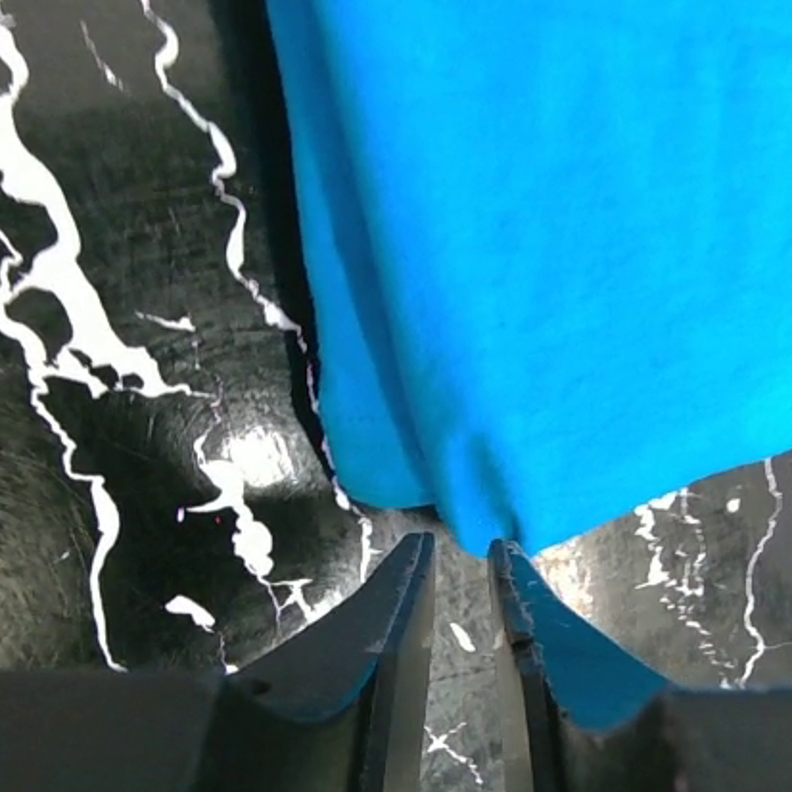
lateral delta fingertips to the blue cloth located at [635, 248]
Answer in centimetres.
right 4.0
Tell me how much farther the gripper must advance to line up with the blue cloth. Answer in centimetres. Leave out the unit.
7.1
